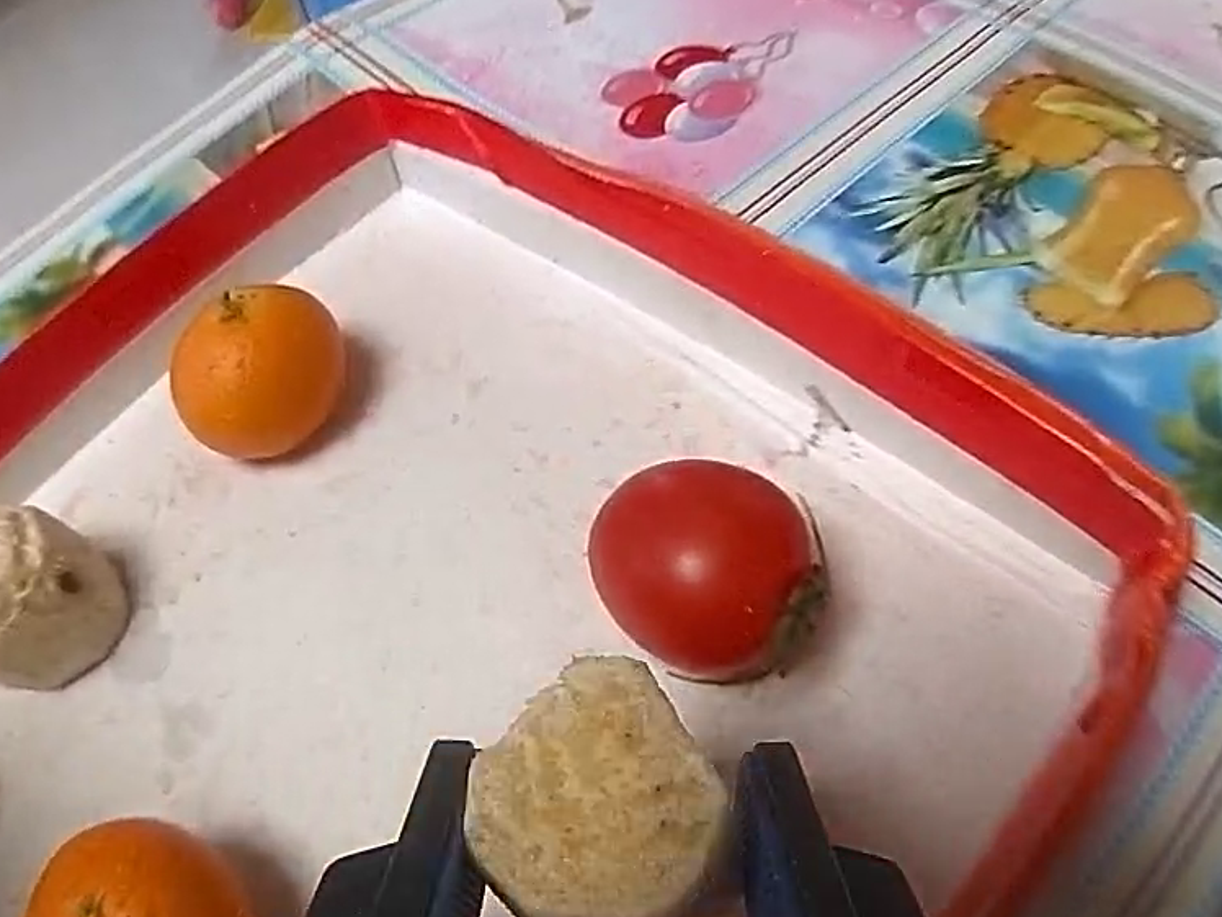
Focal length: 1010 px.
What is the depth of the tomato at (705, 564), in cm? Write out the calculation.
True span ≈ 3.5 cm
Edge pixels: (615, 488), (799, 642)
Span in pixels = sqrt((799 - 615)^2 + (642 - 488)^2) = 240 px
Distance from the camera = focal length * true span / span in pixels = 1010 * 3.5 / 240 = 14.7 cm
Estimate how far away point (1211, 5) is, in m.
0.254
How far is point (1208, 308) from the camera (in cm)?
18.6
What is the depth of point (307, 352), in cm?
17.9
